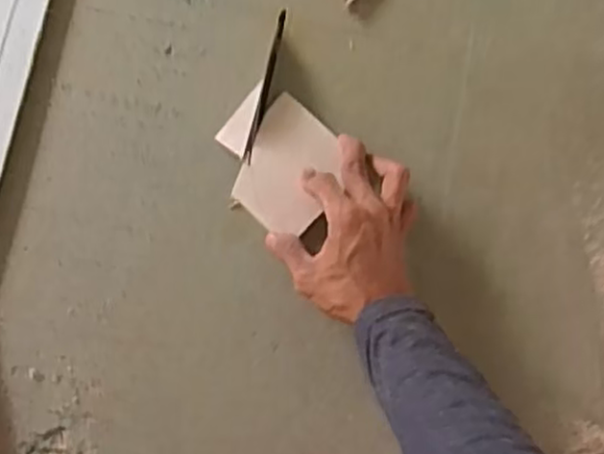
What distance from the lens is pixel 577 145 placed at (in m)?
0.663

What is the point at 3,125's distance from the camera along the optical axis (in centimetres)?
63.3

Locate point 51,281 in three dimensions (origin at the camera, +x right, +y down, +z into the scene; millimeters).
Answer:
(-209, 48, 608)

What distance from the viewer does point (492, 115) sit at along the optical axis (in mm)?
663

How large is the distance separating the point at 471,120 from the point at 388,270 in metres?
0.187

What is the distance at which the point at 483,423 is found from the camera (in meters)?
0.437

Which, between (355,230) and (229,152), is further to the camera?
(229,152)

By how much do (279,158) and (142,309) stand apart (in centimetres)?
17.4

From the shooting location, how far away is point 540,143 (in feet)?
2.164

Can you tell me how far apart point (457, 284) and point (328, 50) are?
0.240m

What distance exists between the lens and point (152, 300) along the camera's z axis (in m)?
0.610

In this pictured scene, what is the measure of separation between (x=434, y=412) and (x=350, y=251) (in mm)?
145

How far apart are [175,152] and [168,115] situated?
35 mm

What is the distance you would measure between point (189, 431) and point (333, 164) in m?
0.255

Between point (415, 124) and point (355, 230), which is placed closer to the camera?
point (355, 230)

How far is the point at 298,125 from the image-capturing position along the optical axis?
0.637m

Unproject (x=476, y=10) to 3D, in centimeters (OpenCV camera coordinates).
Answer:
(16.3, -19.7, 68.8)

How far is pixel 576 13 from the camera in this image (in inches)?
27.18

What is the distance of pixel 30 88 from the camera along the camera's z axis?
2.112 feet

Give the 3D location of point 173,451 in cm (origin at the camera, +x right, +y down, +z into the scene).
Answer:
(-10.4, 18.4, 57.4)
